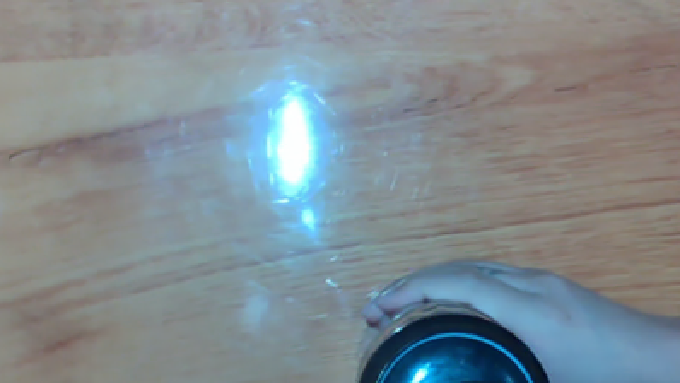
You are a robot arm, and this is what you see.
how far away is the spot at (x=340, y=156) from the spot at (x=74, y=248)
Use centimeters. Leave out the unit. 13.6
What depth does the camera see the spot at (x=158, y=118) at? Use centimeters. Leave out the unit. 37.9
From the camera, how far is the spot at (x=340, y=156)? Use centimeters. Leave out the unit. 37.5
Looking at this photo, what's the depth of the spot at (x=74, y=248)? Use centimeters. Leave out the unit. 37.4
How far is the spot at (x=653, y=334) from where the picture was taken? Use centimeters. Leave out the unit. 30.9
How far from the camera would you say the spot at (x=674, y=183) is? Use centimeters. Leave out the unit. 37.0
From the camera, how far is the spot at (x=416, y=108)? Use centimeters. Leave out the unit. 37.7
The spot at (x=29, y=324) — depth? Use centimeters. Leave out the unit. 37.0
